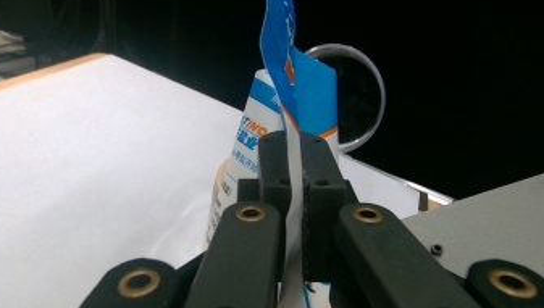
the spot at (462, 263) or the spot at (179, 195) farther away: the spot at (179, 195)
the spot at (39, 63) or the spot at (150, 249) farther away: the spot at (39, 63)
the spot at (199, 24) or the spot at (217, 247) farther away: the spot at (199, 24)
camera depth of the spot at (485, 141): 115.7cm
